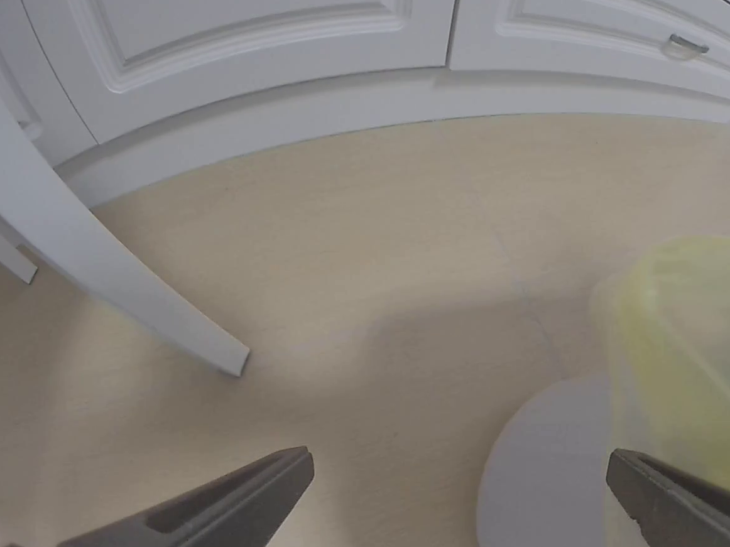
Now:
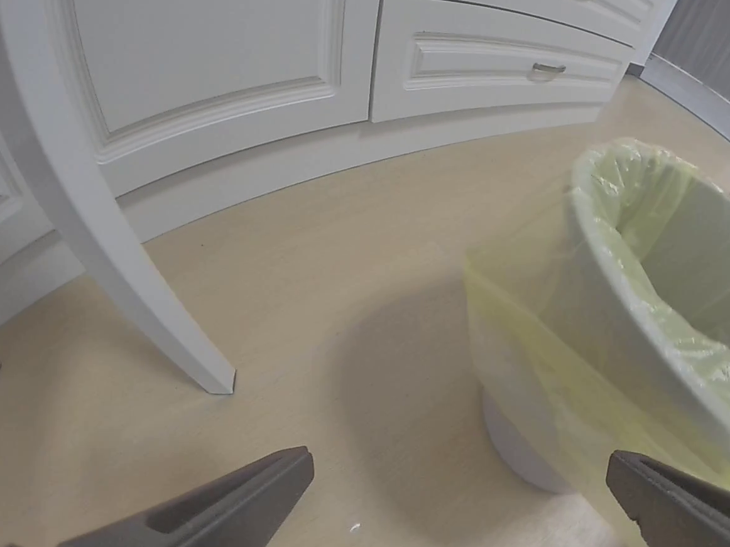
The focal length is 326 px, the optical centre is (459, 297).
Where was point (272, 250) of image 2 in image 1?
[297, 209]
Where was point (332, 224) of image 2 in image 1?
[375, 189]
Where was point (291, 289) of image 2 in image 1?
[303, 264]
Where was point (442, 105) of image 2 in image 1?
[545, 63]
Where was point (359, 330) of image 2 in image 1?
[365, 335]
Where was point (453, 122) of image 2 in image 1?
[556, 87]
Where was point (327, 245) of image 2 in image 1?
[361, 215]
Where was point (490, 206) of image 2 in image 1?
[580, 203]
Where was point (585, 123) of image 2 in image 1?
[715, 122]
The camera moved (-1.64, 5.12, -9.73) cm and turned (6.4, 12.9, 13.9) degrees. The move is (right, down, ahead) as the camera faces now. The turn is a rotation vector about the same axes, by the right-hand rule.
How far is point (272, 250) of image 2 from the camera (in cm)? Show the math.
In image 1: (297, 209)
Lens distortion: too large to triangulate
Depth by eye ≈ 37.1 cm
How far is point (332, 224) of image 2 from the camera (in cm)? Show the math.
In image 1: (375, 189)
Lens distortion: too large to triangulate
Depth by eye ≈ 41.8 cm
